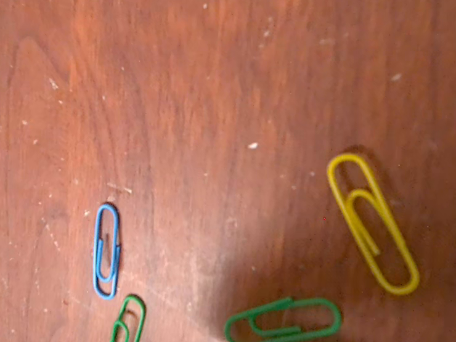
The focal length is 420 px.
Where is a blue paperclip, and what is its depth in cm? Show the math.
Position in the image: (108, 206)
Opposite edges: (105, 299), (109, 203)
Size in the image = √((109 − 105)² + (299 − 203)²) = 96 px
Real size ≈ 2.8 cm
Depth = focal length × real size / size in the image = 420 × 2.8 / 96 = 12.2 cm
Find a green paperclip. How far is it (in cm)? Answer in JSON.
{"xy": [276, 337], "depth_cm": 9.9}
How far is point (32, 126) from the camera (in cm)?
12.7
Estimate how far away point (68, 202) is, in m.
0.125
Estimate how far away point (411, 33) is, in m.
0.075
